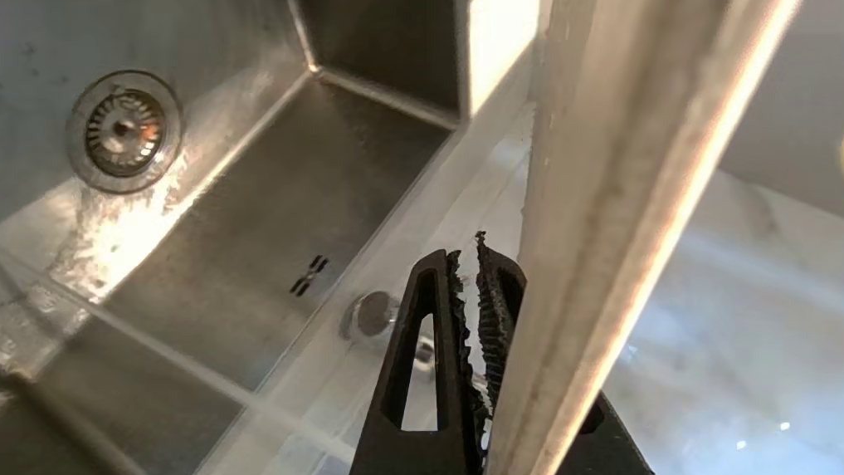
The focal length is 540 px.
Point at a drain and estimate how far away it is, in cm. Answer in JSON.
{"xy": [123, 126], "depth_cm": 48.9}
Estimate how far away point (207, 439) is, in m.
0.488
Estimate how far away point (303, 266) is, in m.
0.557
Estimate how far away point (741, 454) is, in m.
0.530
